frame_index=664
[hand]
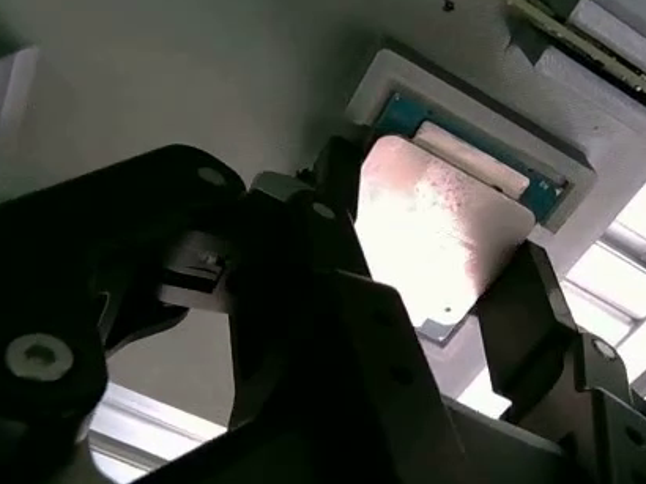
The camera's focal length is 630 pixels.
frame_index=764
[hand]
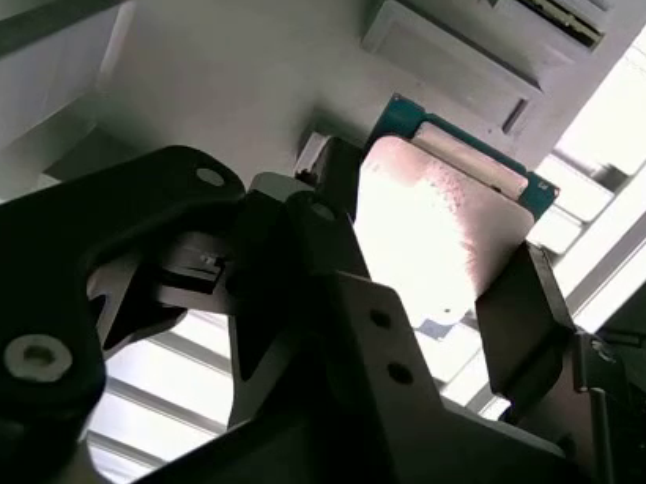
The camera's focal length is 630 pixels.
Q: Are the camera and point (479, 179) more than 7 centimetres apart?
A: Yes.
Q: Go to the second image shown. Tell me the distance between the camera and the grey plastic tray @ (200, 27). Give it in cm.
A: ~20.4 centimetres.
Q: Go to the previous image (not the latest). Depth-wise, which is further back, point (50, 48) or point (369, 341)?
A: Point (50, 48).
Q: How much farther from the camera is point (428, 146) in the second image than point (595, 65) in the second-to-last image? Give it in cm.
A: 2.7 centimetres.
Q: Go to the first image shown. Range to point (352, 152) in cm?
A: ~14.2 centimetres.
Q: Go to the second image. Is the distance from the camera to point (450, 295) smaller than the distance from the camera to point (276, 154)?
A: Yes.
